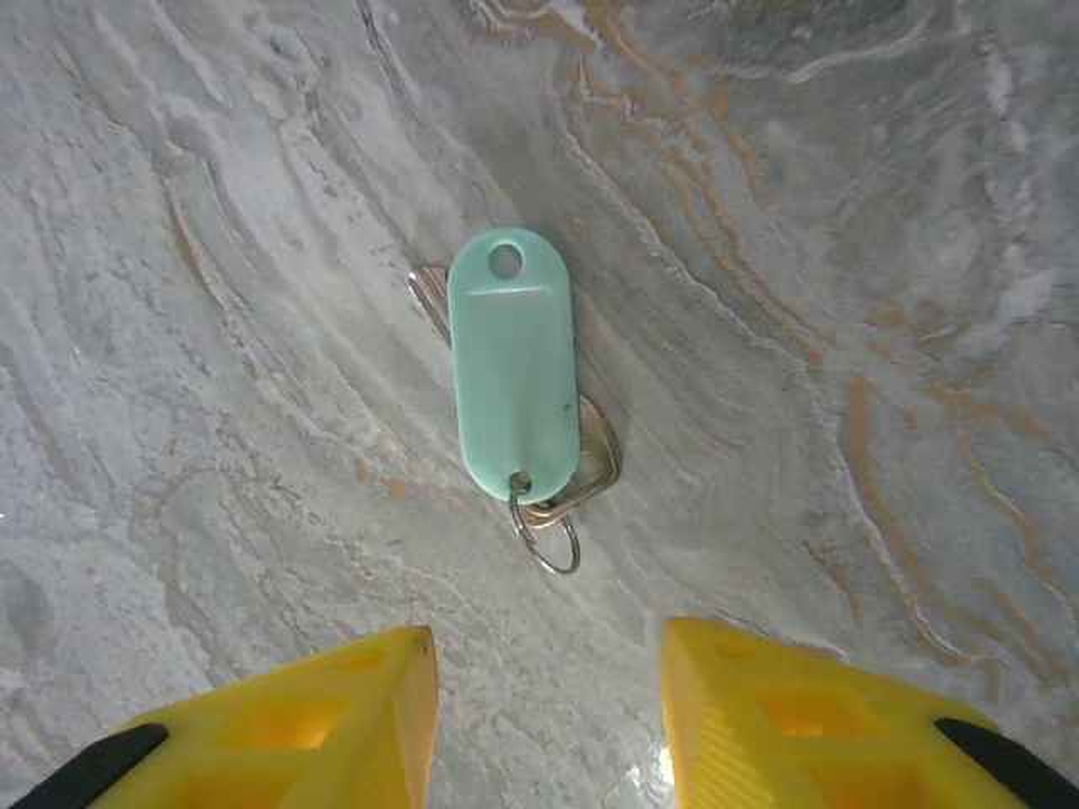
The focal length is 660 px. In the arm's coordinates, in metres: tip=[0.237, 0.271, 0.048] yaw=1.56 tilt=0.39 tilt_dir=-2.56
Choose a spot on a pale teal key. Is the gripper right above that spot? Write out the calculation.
Pale teal key: pixel (511, 316)
Where the gripper would land: (585, 572)
Error right in the picture ~ -0.013 m
Error up in the picture ~ 0.049 m
Picture right, in the arm's axes = (cos(yaw), sin(yaw)) = (cos(1.56), sin(1.56)) = (0.011, 1.000)
Picture up, in the arm's axes = (-sin(yaw), cos(yaw)) = (-1.000, 0.011)
Move = error right * picture right + error up * picture up = -0.013 * (0.011, 1.000) + 0.049 * (-1.000, 0.011) = (-0.049, -0.012) m
Goal = tip + move = (0.237, 0.271) + (-0.049, -0.012) = (0.188, 0.259) m
Distance to move = sqrt((-0.049)**2 + (-0.012)**2) = 0.050 m
Lined up (within 0.02 m)? 0.050 >= 0.02, so no
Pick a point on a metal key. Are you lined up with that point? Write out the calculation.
Metal key: pixel (425, 278)
Where the gripper would land: (585, 572)
Error right in the picture ~ -0.029 m
Error up in the picture ~ 0.056 m
Picture right, in the arm's axes = (cos(yaw), sin(yaw)) = (cos(1.56), sin(1.56)) = (0.011, 1.000)
Picture up, in the arm's axes = (-sin(yaw), cos(yaw)) = (-1.000, 0.011)
Move = error right * picture right + error up * picture up = -0.029 * (0.011, 1.000) + 0.056 * (-1.000, 0.011) = (-0.056, -0.028) m
Goal = tip + move = (0.237, 0.271) + (-0.056, -0.028) = (0.181, 0.243) m
Distance to move = sqrt((-0.056)**2 + (-0.028)**2) = 0.063 m
Lined up (within 0.02 m)? 0.063 >= 0.02, so no
